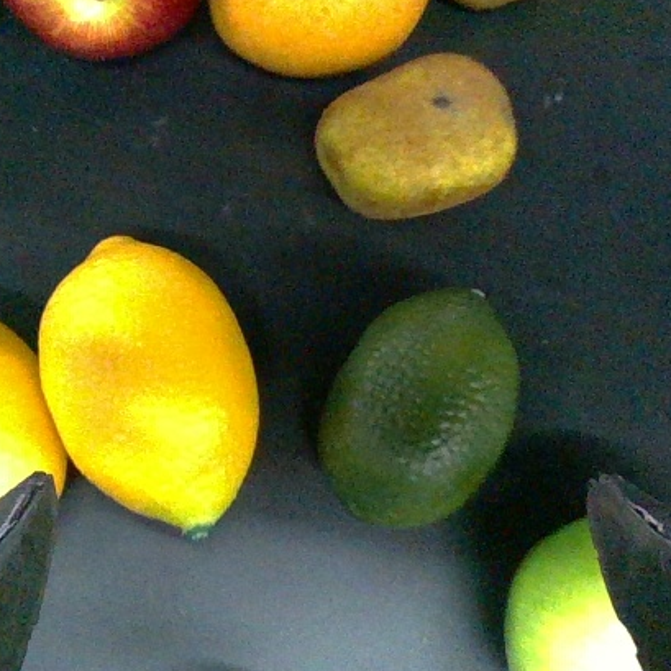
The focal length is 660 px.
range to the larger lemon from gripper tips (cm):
9.9
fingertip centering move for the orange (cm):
right 1.2 and up 6.3
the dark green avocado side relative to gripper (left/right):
right
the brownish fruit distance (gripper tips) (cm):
16.0
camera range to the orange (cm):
22.7
